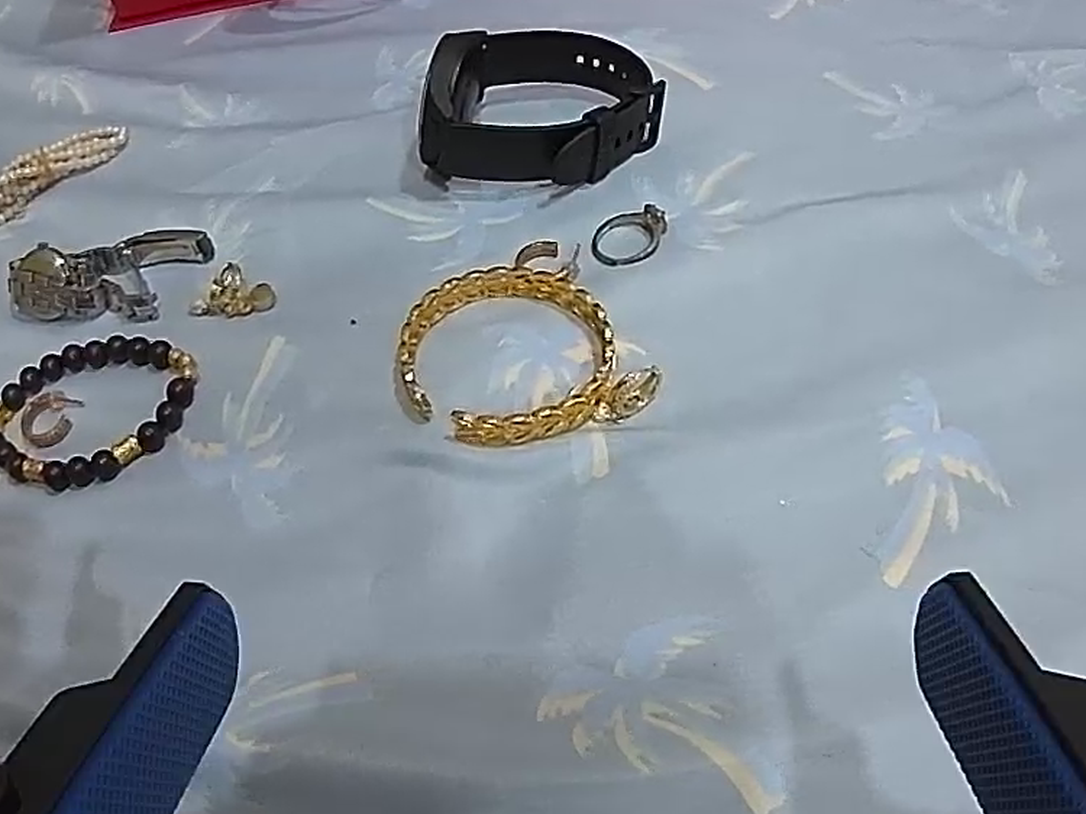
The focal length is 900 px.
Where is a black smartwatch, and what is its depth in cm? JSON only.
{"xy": [585, 151], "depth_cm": 28.1}
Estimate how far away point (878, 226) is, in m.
0.274
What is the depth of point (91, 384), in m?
0.246
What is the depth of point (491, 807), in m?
0.169
